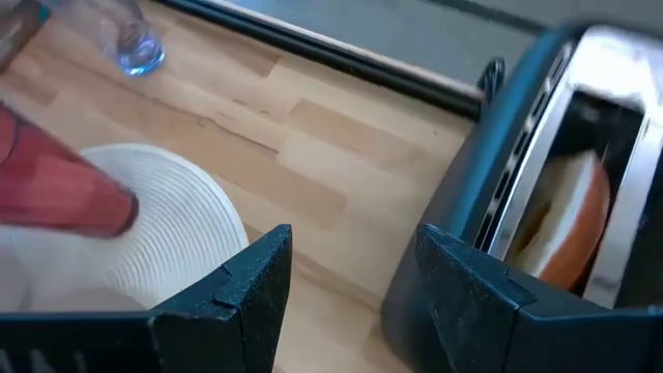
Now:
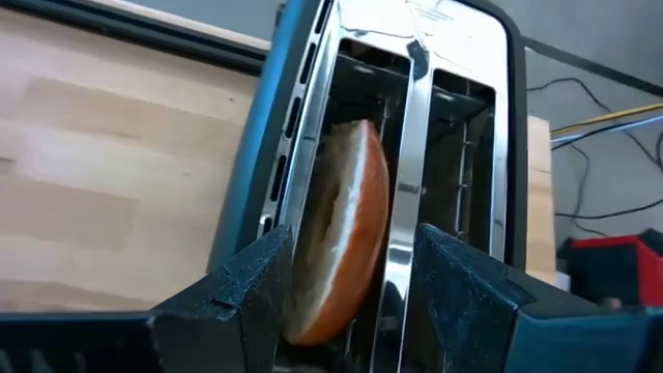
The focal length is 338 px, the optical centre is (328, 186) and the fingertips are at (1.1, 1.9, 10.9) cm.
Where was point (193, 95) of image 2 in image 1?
[407, 126]
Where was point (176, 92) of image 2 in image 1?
[394, 121]
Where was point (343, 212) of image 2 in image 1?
[558, 223]
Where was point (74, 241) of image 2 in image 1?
[298, 214]
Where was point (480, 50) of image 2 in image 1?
out of view
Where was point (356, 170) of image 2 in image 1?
[576, 192]
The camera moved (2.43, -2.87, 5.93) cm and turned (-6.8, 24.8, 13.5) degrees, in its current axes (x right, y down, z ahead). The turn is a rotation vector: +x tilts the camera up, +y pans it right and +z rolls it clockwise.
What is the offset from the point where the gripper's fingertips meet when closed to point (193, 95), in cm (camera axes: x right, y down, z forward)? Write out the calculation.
In image 1: (407, 126)
Lens distortion: small
Without the rotation = (407, 126) rotated by (6.8, -24.8, -13.5) degrees = (238, 83)
Disparity in x = 238 - 193 = 45 px
Pixels from centre = 238 - 328 = -90 px
Depth = (focal length × move right - pixels from centre × move ahead) / disparity = (338 × 2.43 - (-90) × 5.93) / 45 = (821.34 - (-533.7)) / 45 = 1355.04 / 45 = 30.1 cm
Right of the camera = (x - centre x) × depth / focal length = (193 - 328) × 30.1 / 338 = -12.0 cm
Down from the camera = (y - centre y) × depth / focal length = (95 - 186) × 30.1 / 338 = -8.1 cm
Offset = (right, down, depth) - fingertips = (-12.0, -8.1, 30.1) - (1.1, 1.9, 10.9) = (-13.1, -10.0, 19.2) cm
Between the fingers? no
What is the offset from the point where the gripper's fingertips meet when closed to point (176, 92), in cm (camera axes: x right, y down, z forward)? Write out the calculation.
In image 1: (394, 121)
Lens distortion: small
Without the rotation = (394, 121) rotated by (6.8, -24.8, -13.5) degrees = (223, 80)
Disparity in x = 223 - 176 = 47 px
Pixels from centre = 223 - 328 = -105 px
Depth = (focal length × move right - pixels from centre × move ahead) / disparity = (338 × 2.43 - (-105) × 5.93) / 47 = (821.34 - (-622.65)) / 47 = 1443.99 / 47 = 30.7 cm
Right of the camera = (x - centre x) × depth / focal length = (176 - 328) × 30.7 / 338 = -13.8 cm
Down from the camera = (y - centre y) × depth / focal length = (92 - 186) × 30.7 / 338 = -8.5 cm
Offset = (right, down, depth) - fingertips = (-13.8, -8.5, 30.7) - (1.1, 1.9, 10.9) = (-14.9, -10.4, 19.8) cm
Between the fingers? no
